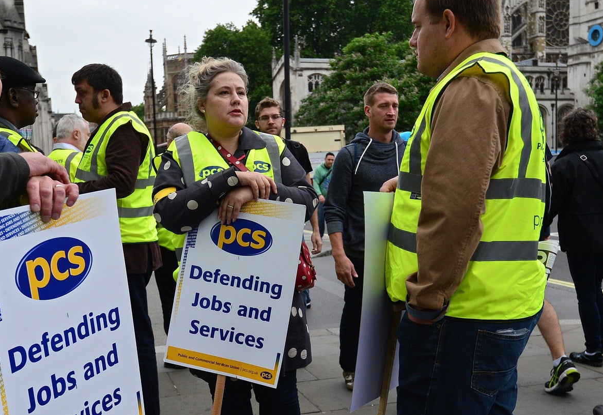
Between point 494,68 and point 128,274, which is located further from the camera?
point 128,274

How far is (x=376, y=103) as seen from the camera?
4751mm

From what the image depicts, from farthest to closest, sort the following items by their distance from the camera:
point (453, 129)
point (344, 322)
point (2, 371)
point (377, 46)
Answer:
point (377, 46) → point (344, 322) → point (453, 129) → point (2, 371)

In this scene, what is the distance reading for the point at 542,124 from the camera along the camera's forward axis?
2354 mm

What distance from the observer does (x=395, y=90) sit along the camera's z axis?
189 inches

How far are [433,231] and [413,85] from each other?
4154 centimetres

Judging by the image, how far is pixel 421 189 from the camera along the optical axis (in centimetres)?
215

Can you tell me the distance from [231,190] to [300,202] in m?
0.39

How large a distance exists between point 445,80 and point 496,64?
17cm

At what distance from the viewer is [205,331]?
2.89m

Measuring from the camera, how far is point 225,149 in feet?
10.3

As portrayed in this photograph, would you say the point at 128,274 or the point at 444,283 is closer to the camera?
the point at 444,283

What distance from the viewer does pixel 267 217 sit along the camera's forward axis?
2.82 meters

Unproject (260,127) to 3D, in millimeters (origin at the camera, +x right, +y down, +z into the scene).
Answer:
(-444, -847, 7265)

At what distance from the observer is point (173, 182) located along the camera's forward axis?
305 centimetres

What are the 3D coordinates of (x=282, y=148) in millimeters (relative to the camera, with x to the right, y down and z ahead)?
(-91, -285, 3273)

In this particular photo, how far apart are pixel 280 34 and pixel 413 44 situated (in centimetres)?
6012

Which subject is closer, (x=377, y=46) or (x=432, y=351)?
(x=432, y=351)

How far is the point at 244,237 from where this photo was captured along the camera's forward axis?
2.86m

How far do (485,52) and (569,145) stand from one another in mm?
3762

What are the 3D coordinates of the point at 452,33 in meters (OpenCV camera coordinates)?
(0.50, -0.57, 2.27)

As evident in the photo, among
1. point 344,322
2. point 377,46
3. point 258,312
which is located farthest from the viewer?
point 377,46

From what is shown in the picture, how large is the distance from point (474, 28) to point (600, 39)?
272 ft
